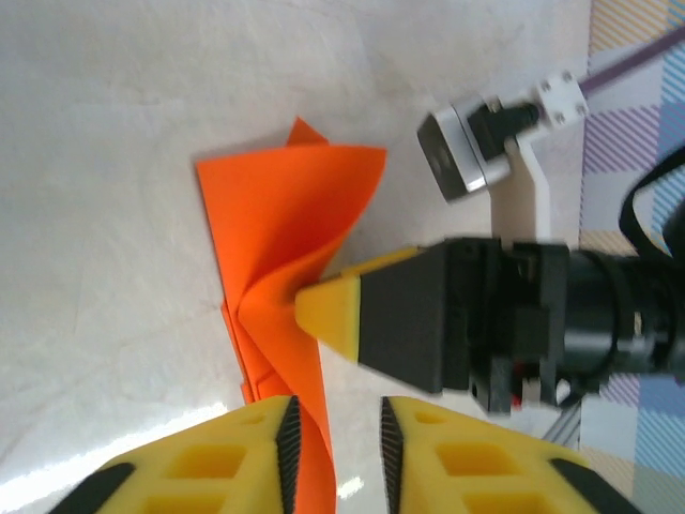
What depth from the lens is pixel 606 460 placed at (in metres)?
0.658

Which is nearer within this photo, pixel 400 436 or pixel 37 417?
pixel 400 436

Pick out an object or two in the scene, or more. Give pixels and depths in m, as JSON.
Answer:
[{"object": "paper plane", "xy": [284, 226], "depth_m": 0.186}]

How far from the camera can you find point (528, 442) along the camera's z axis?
67 millimetres

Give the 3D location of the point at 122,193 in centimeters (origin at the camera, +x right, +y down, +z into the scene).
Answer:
(-7.2, -2.2, 14.1)

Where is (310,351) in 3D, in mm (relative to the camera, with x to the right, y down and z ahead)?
(-12, 44, 199)

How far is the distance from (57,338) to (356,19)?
0.201m

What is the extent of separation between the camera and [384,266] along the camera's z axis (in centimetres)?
16.2

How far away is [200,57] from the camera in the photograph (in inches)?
6.22

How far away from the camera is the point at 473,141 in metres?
0.177

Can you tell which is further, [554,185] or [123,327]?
[554,185]

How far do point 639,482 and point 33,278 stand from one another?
819 mm

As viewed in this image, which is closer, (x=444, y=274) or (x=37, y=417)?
(x=37, y=417)

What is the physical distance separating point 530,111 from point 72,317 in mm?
182

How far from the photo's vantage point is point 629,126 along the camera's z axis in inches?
23.62

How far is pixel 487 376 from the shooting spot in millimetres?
159

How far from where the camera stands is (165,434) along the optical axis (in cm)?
15.9

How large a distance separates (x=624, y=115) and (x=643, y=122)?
1.08 inches
